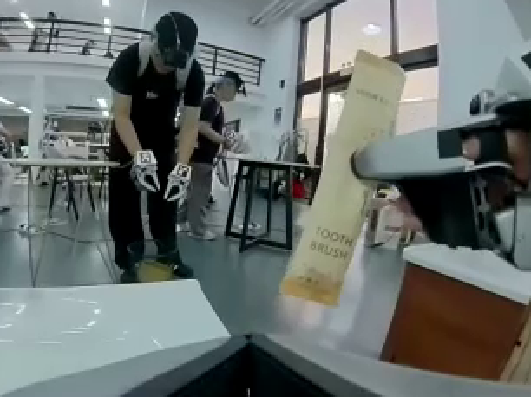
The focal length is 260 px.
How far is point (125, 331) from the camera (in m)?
0.298
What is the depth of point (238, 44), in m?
5.877
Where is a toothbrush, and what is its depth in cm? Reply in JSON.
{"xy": [339, 184], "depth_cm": 19.3}
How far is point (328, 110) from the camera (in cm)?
501.7
